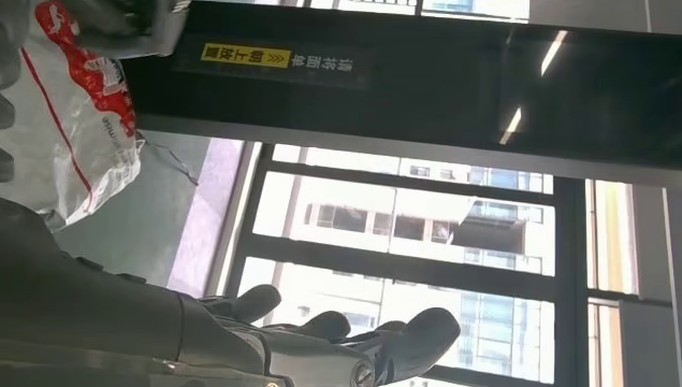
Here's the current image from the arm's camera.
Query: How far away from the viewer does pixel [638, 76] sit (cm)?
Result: 43.1
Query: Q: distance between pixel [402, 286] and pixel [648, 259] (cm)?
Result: 128.8
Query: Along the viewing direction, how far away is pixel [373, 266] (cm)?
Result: 280.5
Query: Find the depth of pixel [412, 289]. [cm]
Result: 271.2
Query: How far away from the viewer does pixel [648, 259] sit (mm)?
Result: 2401
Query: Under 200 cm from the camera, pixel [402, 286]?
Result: No
